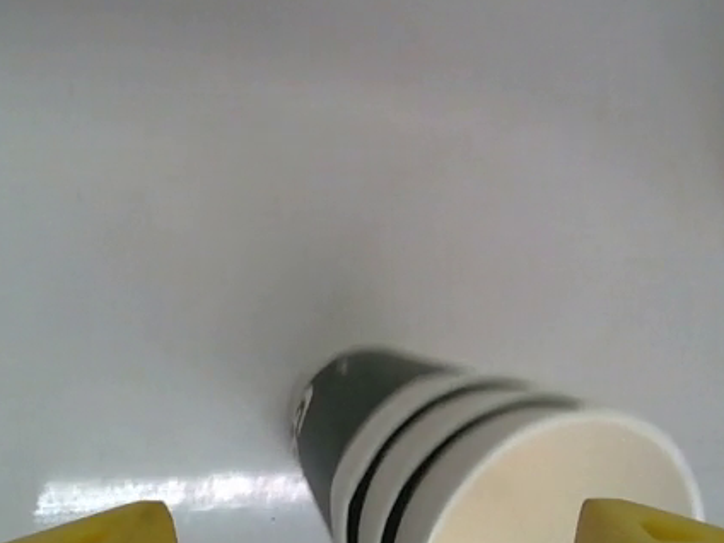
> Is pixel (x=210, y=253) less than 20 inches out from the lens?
Yes.
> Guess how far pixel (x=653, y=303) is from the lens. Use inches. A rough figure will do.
Around 14 inches.
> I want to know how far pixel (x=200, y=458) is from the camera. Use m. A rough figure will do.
Around 0.27 meters.
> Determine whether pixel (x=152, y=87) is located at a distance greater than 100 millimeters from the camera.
Yes.
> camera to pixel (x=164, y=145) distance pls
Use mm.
Around 260 millimeters.
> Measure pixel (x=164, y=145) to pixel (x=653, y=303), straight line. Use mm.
Around 254 millimeters.
